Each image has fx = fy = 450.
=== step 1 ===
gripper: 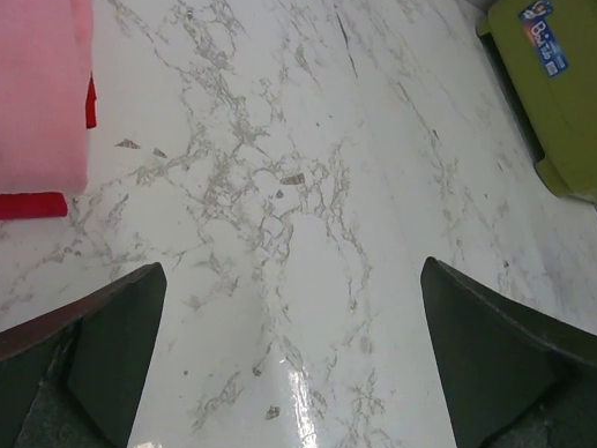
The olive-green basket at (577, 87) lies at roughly 0.600 m from the camera.
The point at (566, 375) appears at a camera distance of 0.071 m.
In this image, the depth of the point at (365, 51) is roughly 0.493 m.
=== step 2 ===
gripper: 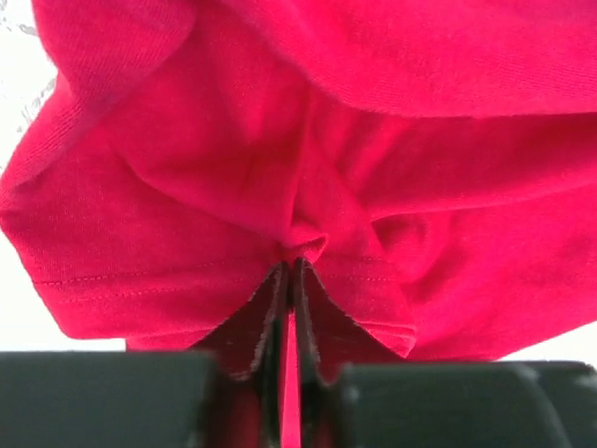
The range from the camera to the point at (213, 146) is 0.139 m.
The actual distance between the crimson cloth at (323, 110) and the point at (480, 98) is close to 0.051 m.
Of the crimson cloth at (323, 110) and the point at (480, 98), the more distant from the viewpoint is the crimson cloth at (323, 110).
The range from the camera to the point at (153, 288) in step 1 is 0.137 m.
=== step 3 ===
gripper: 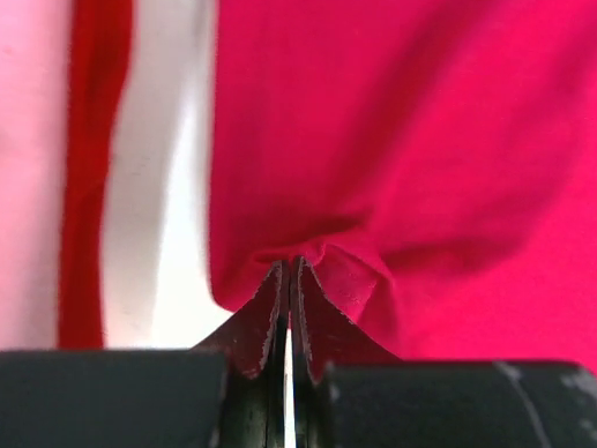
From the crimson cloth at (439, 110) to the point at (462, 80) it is 0.013 m.
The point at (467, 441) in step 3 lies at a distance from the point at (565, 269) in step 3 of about 0.195 m.
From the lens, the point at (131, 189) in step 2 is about 0.142 m away.
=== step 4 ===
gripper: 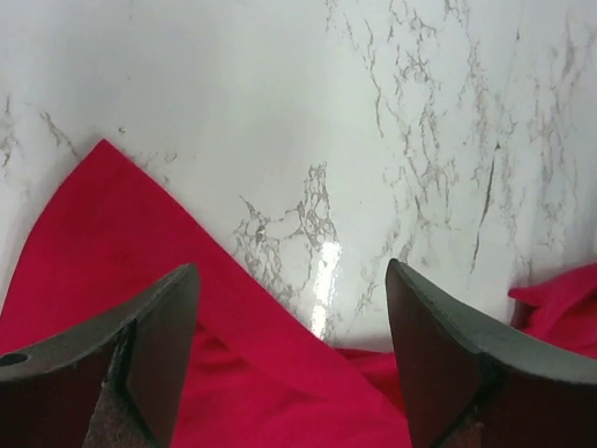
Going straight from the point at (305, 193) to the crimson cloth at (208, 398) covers 0.126 m.
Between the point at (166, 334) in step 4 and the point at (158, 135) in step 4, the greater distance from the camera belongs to the point at (158, 135) in step 4.
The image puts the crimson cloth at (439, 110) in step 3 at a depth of 0.165 m.
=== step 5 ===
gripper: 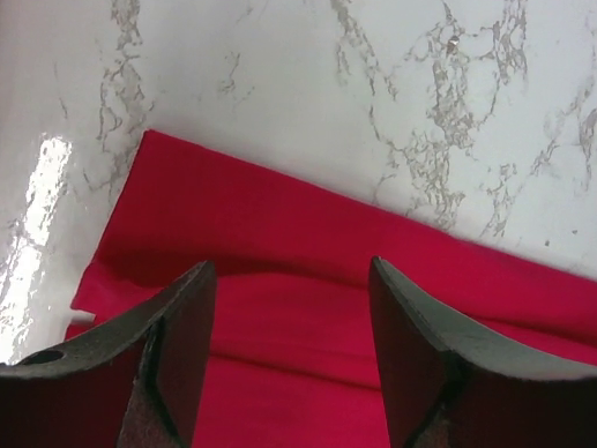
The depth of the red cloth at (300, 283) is 0.218 m.
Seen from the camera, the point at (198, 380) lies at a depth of 0.125 m.
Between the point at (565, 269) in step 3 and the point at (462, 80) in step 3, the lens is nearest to the point at (462, 80) in step 3.
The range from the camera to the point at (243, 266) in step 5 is 0.210 m.
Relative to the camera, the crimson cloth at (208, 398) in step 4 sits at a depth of 0.247 m.
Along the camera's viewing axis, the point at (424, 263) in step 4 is 0.320 m out.
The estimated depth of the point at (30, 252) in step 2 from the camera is 0.139 m.
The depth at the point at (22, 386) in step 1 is 0.073 m.
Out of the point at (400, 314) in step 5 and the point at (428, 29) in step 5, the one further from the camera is the point at (428, 29) in step 5.
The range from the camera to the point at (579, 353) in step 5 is 0.284 m.
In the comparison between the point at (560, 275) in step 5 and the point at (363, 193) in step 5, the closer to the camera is the point at (363, 193) in step 5.
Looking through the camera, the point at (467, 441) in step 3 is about 0.030 m away.
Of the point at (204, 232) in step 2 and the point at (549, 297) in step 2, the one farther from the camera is the point at (549, 297) in step 2.
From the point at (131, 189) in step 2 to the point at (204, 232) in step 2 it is 0.027 m.
